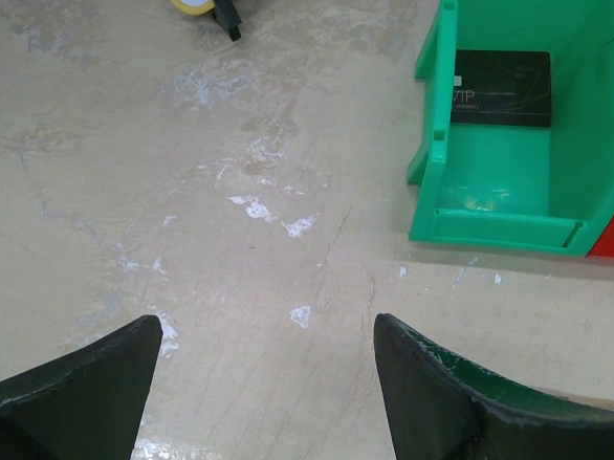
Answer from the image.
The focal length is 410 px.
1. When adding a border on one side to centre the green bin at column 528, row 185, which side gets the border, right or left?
Right.
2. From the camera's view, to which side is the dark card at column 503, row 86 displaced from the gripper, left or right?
Right.
